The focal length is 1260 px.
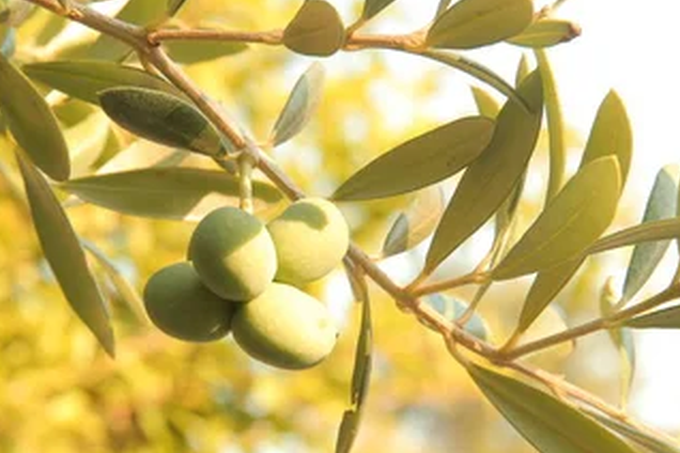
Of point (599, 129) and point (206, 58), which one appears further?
point (206, 58)

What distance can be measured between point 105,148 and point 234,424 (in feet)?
3.11

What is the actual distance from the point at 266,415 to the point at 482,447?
15.1m

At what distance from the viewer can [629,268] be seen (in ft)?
1.04

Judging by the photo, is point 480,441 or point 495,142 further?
point 480,441

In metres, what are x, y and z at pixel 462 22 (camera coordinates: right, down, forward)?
(0.03, -0.04, 0.28)

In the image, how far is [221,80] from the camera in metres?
1.32

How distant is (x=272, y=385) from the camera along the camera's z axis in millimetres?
1271

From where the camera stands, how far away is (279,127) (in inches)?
11.9

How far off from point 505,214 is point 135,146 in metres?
0.11

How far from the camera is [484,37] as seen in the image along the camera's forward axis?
28 centimetres

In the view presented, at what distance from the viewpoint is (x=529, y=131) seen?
289 mm

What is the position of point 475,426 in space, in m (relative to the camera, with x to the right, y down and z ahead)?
(1.75, 2.58, 16.26)

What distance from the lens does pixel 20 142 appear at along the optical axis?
0.29 meters

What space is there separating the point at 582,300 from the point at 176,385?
0.44 meters

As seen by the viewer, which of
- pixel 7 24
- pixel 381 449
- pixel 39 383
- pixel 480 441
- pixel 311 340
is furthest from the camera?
pixel 480 441

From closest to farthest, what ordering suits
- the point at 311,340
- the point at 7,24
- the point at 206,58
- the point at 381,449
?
the point at 311,340 → the point at 7,24 → the point at 206,58 → the point at 381,449

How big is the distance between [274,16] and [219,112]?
1142 mm

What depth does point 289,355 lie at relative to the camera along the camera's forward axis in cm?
27

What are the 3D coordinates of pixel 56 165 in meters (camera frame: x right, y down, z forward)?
(-0.07, -0.01, 0.29)

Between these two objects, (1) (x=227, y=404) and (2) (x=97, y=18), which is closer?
(2) (x=97, y=18)

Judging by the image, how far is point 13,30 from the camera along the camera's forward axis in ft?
1.22

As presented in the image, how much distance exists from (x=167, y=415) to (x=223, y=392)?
7cm
